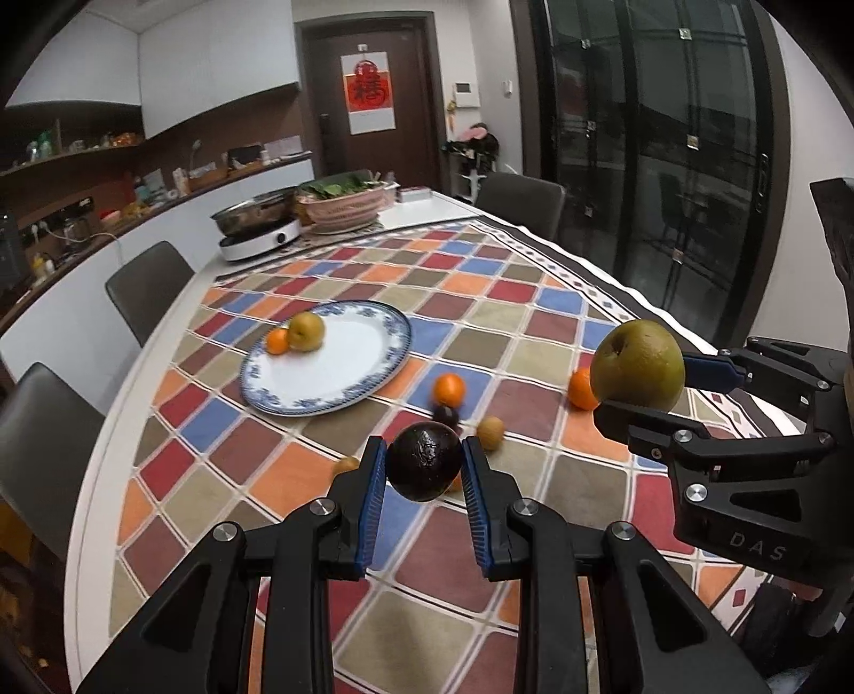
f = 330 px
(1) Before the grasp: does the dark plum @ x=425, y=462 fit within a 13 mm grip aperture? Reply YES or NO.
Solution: NO
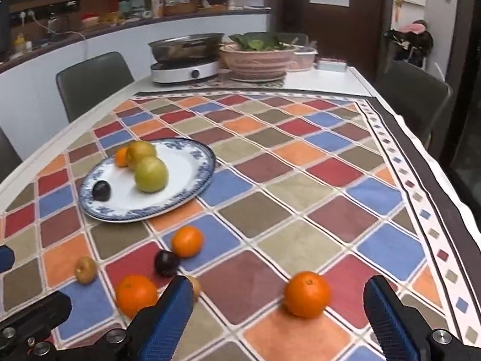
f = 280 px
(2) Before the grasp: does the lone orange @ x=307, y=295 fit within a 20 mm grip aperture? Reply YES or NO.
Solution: NO
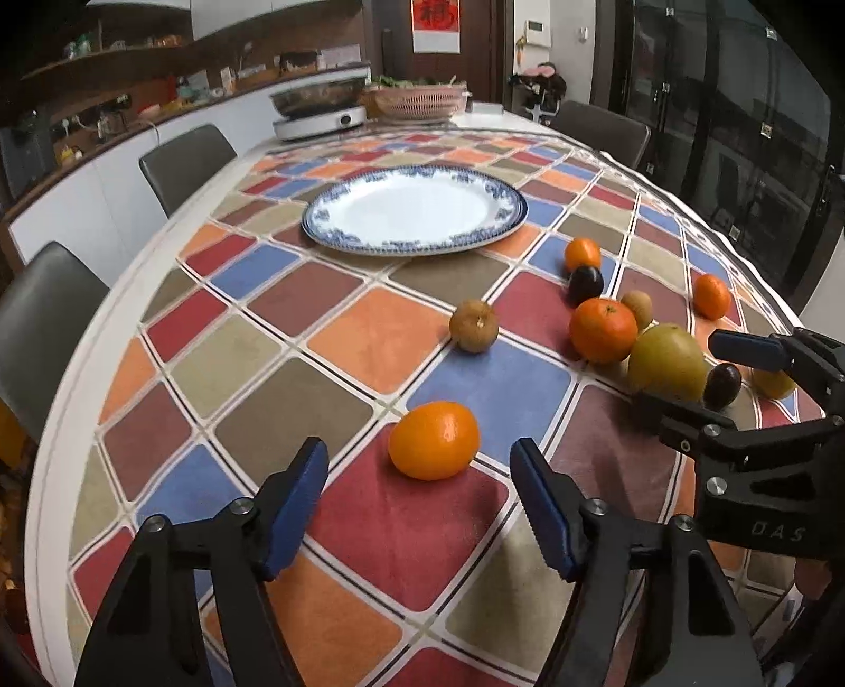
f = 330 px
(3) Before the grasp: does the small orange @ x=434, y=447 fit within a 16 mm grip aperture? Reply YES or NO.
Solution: NO
